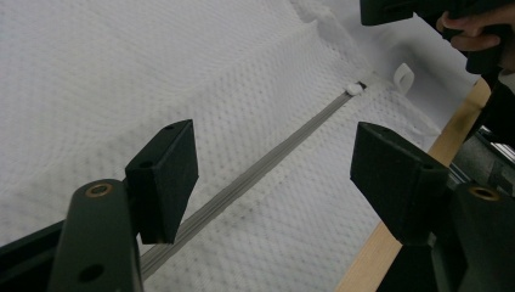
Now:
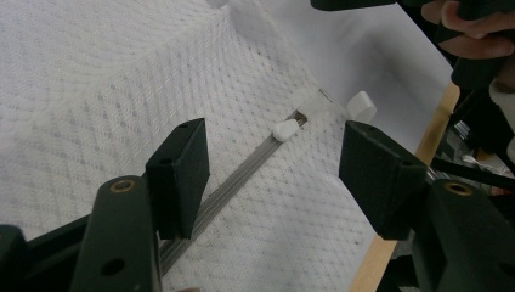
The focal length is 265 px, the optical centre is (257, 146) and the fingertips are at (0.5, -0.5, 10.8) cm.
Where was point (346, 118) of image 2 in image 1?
[393, 88]
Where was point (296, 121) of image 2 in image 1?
[360, 85]
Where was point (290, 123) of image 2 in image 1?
[357, 86]
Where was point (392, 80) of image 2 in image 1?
[424, 73]
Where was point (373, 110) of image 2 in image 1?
[412, 75]
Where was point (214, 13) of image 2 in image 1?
[305, 25]
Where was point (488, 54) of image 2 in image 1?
[485, 45]
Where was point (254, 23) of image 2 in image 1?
[332, 30]
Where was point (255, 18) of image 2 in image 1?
[333, 27]
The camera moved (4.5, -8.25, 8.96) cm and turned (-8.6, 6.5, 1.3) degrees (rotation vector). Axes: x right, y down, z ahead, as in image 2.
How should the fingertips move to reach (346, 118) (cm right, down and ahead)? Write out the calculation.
Same point in image 1: (393, 88)
Lens distortion: small
With the camera's turn undone = (393, 88) rotated by (8.6, -6.5, -1.3) degrees = (360, 46)
Parallax in y = 46 − 118 = -72 px
Pixels from centre = 46 − 146 = -100 px
Depth = (focal length × move down − pixels from centre × move ahead) / parallax = (265 × (-8.25) − (-100) × 8.96) / (-72) = (-2186.25 − (-896)) / (-72) = -1290.25 / (-72) = 17.9 cm
Right of the camera = (x − centre x) × depth / focal length = (346 − 257) × 17.9 / 265 = 6.0 cm
Down from the camera = (y − centre y) × depth / focal length = (118 − 146) × 17.9 / 265 = -1.9 cm
Offset = (right, down, depth) − fingertips = (6.0, -1.9, 17.9) − (0.5, -0.5, 10.8) = (5.5, -1.4, 7.1) cm
Would closing now pinch that exact spot? no
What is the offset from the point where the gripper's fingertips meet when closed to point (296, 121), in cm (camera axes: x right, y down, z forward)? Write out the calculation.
Same point in image 1: (360, 85)
Lens distortion: small
With the camera's turn undone = (360, 85) rotated by (8.6, -6.5, -1.3) degrees = (329, 42)
Parallax in y = 42 − 121 = -79 px
Pixels from centre = 42 − 146 = -104 px
Depth = (focal length × move down − pixels from centre × move ahead) / parallax = (265 × (-8.25) − (-104) × 8.96) / (-79) = (-2186.25 − (-931.84)) / (-79) = -1254.41 / (-79) = 15.9 cm
Right of the camera = (x − centre x) × depth / focal length = (296 − 257) × 15.9 / 265 = 2.3 cm
Down from the camera = (y − centre y) × depth / focal length = (121 − 146) × 15.9 / 265 = -1.5 cm
Offset = (right, down, depth) − fingertips = (2.3, -1.5, 15.9) − (0.5, -0.5, 10.8) = (1.8, -1.0, 5.1) cm
Would closing now pinch that exact spot? no
